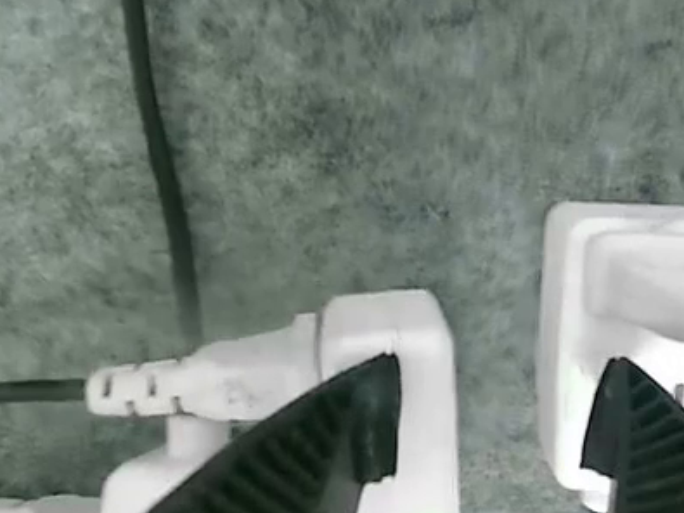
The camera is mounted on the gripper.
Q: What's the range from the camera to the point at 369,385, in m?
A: 0.117 metres
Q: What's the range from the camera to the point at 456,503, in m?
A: 0.140 metres
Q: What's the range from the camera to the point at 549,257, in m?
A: 0.134 metres
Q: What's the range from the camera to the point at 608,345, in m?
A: 0.128 metres
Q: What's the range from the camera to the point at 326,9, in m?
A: 0.129 metres
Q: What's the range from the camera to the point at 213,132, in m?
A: 0.135 metres
